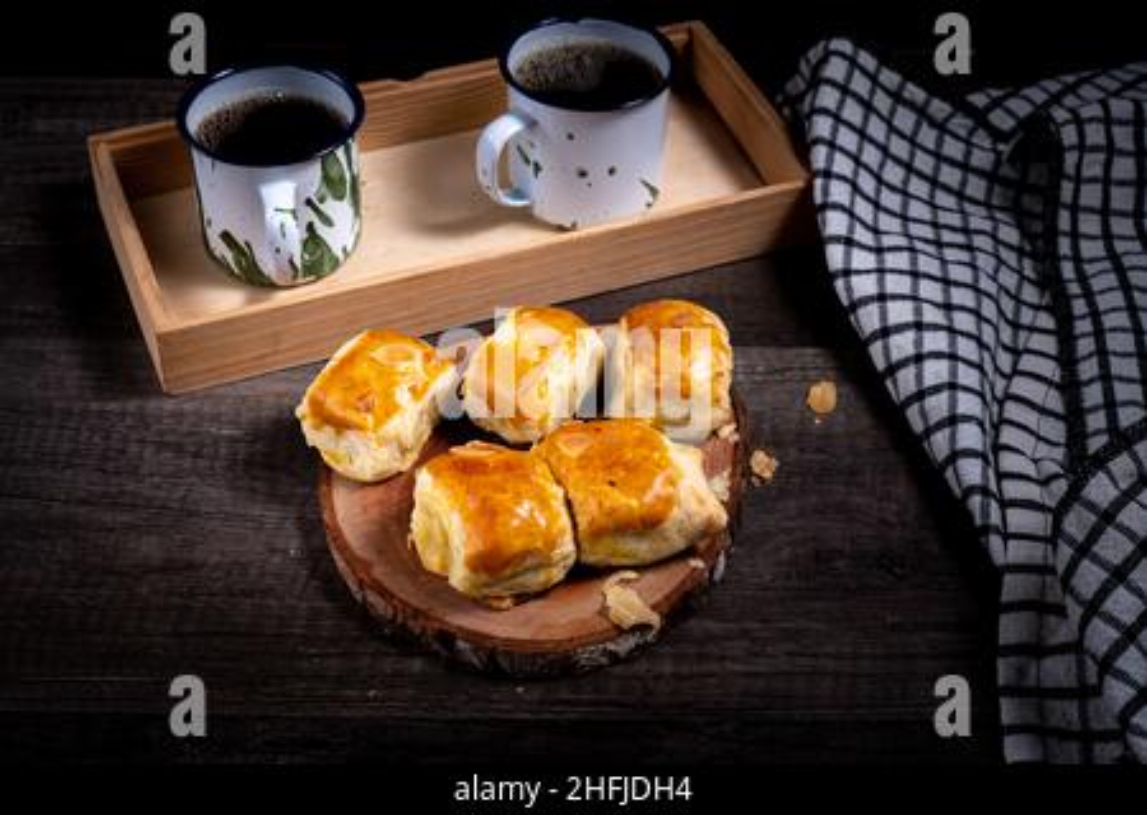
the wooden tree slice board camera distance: 95.1 cm
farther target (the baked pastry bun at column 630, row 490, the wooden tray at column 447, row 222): the wooden tray
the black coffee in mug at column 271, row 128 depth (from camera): 107.0 cm
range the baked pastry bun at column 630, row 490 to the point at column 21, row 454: 28.3 cm
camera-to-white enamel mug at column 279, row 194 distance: 103.9 cm
